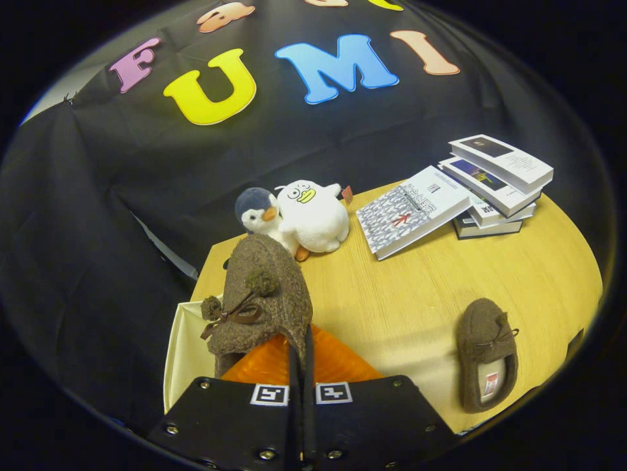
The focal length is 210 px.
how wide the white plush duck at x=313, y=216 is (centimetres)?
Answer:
15.1
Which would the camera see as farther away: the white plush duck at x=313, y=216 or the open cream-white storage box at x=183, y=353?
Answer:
white plush duck
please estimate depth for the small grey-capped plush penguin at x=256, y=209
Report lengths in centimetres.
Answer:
43.7
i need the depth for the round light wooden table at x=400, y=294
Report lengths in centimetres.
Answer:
35.9
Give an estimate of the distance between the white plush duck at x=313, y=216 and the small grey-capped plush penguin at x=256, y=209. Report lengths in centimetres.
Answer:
12.5
